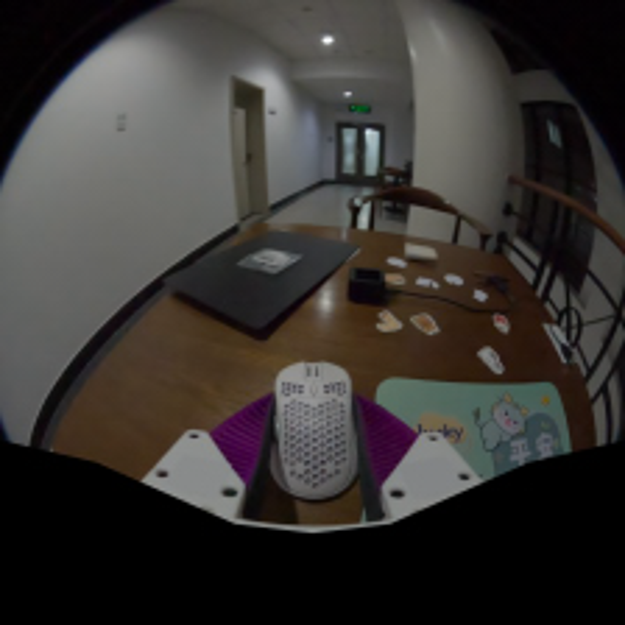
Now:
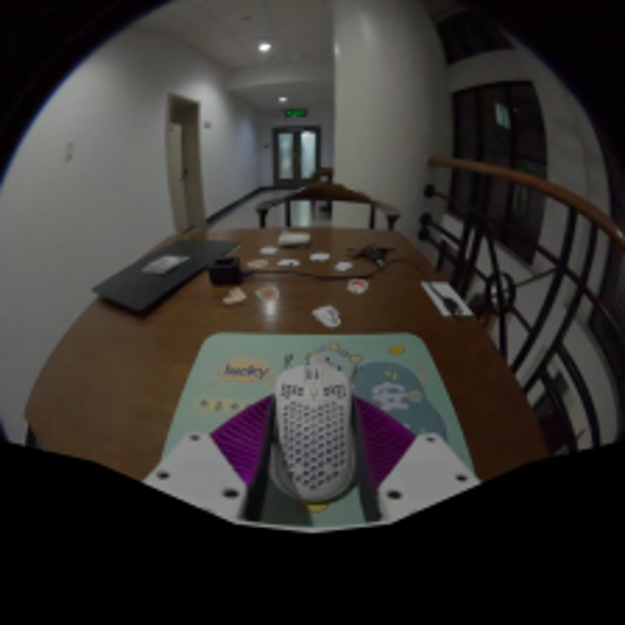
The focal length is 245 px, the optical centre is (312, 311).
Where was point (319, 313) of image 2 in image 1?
[483, 356]
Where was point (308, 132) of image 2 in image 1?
[372, 129]
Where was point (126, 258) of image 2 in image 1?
[185, 238]
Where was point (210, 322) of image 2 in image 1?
[372, 358]
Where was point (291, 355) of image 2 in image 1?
[478, 410]
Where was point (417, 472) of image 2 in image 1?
on the gripper
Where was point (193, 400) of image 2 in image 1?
hidden
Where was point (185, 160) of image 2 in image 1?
[249, 145]
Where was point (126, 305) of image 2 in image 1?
[232, 315]
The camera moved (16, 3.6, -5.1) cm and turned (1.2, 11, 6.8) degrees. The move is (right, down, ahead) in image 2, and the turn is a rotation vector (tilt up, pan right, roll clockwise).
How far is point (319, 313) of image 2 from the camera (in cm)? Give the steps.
Same point in image 1: (483, 356)
Lens distortion: too large to triangulate
Estimated depth ~ 33.1 cm
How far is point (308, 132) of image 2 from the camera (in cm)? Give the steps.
Same point in image 1: (372, 129)
Lens distortion: too large to triangulate
Estimated depth ~ 549.0 cm
